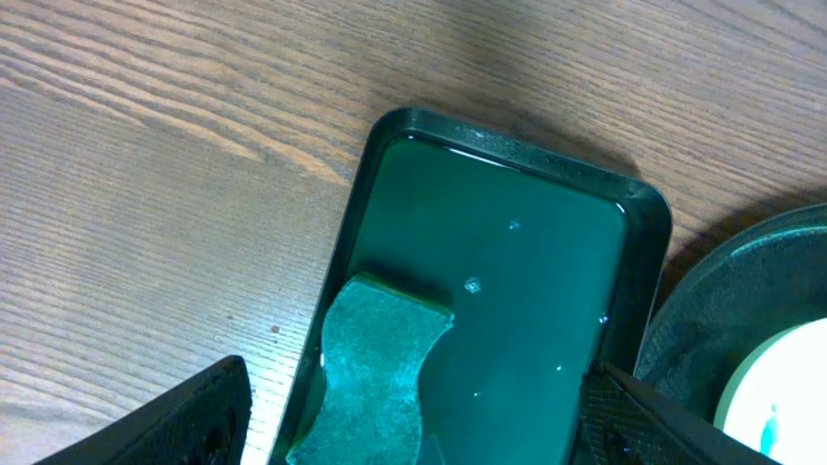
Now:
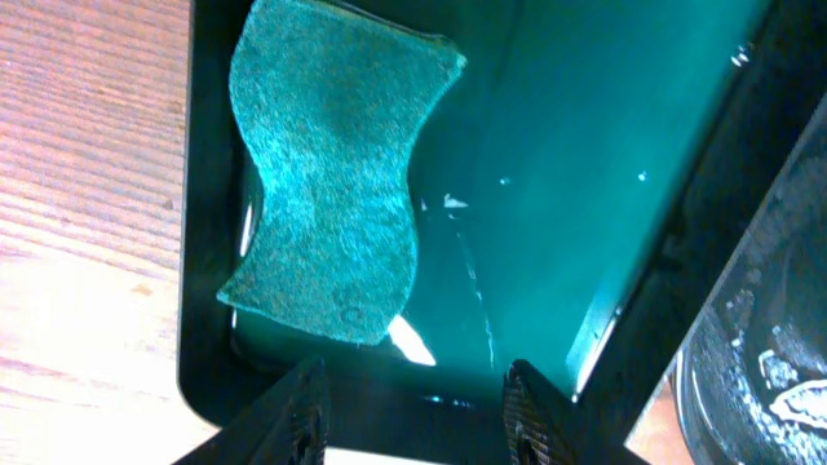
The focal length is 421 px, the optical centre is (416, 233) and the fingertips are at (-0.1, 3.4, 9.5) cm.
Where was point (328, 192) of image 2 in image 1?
[373, 390]
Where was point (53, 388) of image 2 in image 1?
out of view
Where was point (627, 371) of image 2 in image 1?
out of view
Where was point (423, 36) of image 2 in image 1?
[433, 306]
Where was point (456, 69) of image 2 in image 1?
[450, 321]
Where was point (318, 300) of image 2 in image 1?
[355, 464]
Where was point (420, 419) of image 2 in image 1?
out of view
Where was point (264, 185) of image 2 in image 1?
[328, 383]
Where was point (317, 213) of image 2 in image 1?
[364, 403]
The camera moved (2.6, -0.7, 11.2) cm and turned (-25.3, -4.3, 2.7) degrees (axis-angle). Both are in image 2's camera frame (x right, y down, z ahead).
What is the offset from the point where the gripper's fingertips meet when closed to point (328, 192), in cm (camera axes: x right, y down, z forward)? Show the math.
Match in image 1: (373, 390)
Lens distortion: small
Corrected for the turn = (373, 390) rotated by (25.3, 4.3, -2.7) degrees = (410, 198)
Parallax in x = 410 - 328 = 82 px
Pixels from centre = 410 - 416 = -6 px
Depth = (focal length * move right - pixels from centre * move ahead) / parallax = (421 * 2.6 - (-6) * 11.2) / 82 = (1094.6 - (-67.2)) / 82 = 1161.8 / 82 = 14.2 cm
Right of the camera = (x - centre x) * depth / focal length = (328 - 416) * 14.2 / 421 = -3.0 cm
Down from the camera = (y - centre y) * depth / focal length = (192 - 233) * 14.2 / 421 = -1.4 cm
From the fingertips = (right, down, depth) - fingertips = (-3.0, -1.4, 14.2) - (-0.1, 3.4, 9.5) = (-2.9, -4.8, 4.7) cm
Between the fingers? no
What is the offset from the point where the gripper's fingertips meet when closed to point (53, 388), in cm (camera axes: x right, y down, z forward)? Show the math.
Match in image 1: out of view, so can't triangulate
Estimated depth ≈ 21.7 cm
Right of the camera ≈ -19.0 cm
Down from the camera ≈ 8.1 cm
From the fingertips = (right, down, depth) - fingertips = (-19.0, 8.1, 21.7) - (-0.1, 3.4, 9.5) = (-18.9, 4.7, 12.2) cm
Between the fingers? no
